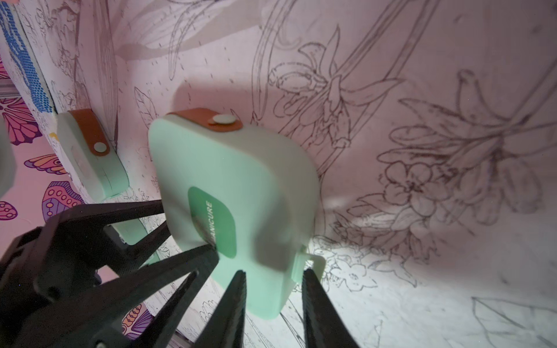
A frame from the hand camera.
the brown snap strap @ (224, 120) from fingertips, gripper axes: Left: 2.7 cm, then up: 6.4 cm, then forward: 3.8 cm.
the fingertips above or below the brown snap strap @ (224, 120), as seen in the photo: Below.
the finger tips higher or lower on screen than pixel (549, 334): Higher.
